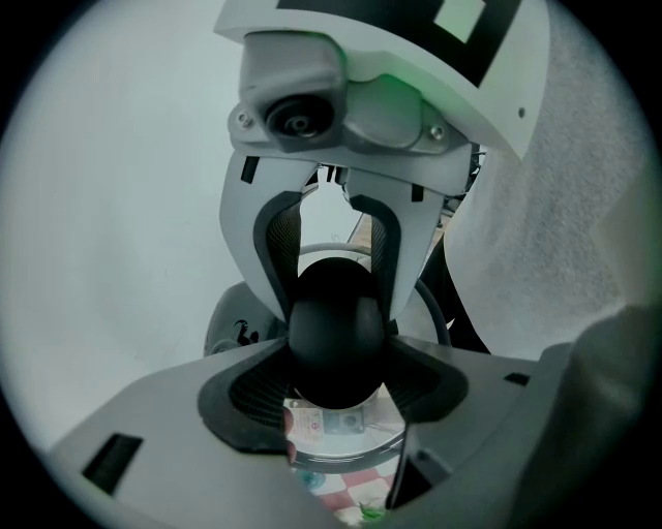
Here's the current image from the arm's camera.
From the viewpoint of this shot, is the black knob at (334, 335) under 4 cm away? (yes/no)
No
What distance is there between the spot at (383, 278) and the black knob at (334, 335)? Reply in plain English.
Best guess: 5.0 cm.
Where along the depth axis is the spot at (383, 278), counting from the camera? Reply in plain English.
Estimated at 10.3 cm.
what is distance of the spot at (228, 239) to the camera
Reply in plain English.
Maybe 8.6 cm.
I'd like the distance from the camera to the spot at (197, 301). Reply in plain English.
The depth is 36.5 cm.
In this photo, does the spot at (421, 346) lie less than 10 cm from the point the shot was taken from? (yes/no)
Yes
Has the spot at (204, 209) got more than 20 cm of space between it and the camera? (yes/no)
Yes
